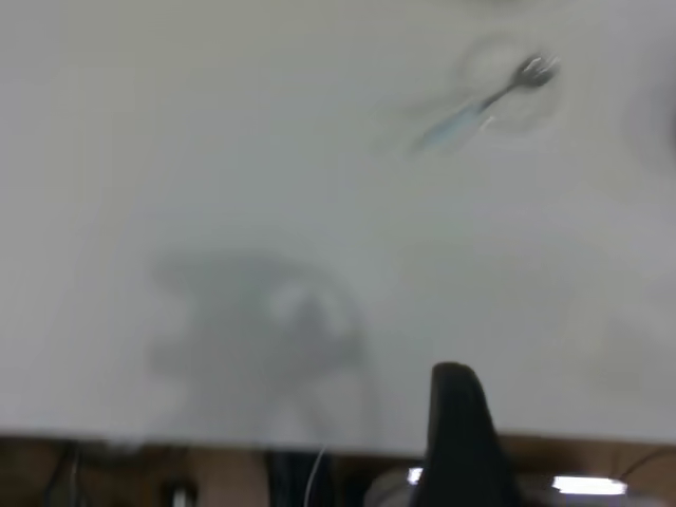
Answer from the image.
1. Check: the point at (492, 100) nearer than 90 cm to camera?
Yep
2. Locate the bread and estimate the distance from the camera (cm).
The camera can't see the bread from here.
3. What's the range from the camera to the spoon?
55.4 cm
